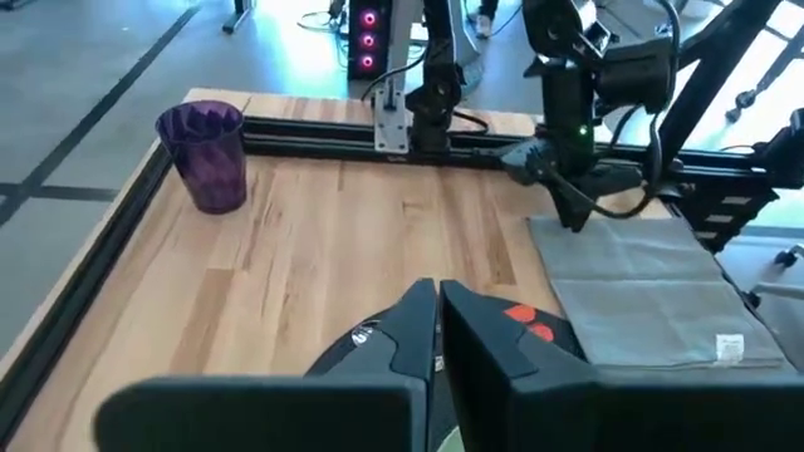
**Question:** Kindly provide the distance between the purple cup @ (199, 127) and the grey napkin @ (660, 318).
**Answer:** It comes to 57.6 centimeters.

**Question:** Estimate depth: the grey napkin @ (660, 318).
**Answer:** 46.6 centimeters.

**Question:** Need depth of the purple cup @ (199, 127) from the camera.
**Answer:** 46.6 centimeters from the camera.

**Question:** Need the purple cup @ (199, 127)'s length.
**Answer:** Roughly 12.4 centimeters.

